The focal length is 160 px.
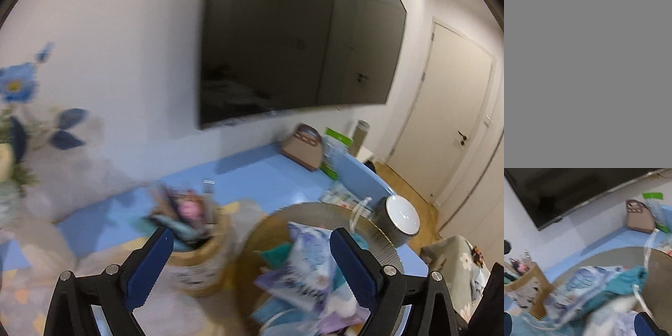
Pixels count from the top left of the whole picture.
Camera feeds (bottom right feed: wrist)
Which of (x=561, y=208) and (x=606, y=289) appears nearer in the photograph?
(x=606, y=289)

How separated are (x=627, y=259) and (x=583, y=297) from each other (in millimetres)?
132

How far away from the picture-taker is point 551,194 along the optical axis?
39.9cm

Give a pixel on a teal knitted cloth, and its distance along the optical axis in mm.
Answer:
(626, 283), 202 mm

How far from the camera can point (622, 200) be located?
56.7 centimetres

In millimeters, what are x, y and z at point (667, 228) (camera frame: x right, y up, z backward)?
(231, 71, -405)

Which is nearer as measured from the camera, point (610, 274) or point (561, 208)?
point (610, 274)

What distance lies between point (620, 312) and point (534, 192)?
1.194ft

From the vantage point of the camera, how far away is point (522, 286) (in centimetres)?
28.8

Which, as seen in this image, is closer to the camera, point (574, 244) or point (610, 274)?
point (610, 274)

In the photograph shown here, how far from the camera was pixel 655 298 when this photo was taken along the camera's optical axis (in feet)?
0.765

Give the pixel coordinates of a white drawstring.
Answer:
(642,300)

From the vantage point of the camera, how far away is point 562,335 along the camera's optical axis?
192 millimetres

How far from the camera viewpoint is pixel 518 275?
31.8 cm

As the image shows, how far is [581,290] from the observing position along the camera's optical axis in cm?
22.8

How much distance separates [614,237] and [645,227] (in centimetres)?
12.5

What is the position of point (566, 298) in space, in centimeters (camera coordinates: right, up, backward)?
(-3.1, -6.8, -22.2)

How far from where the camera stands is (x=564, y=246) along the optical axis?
572 mm
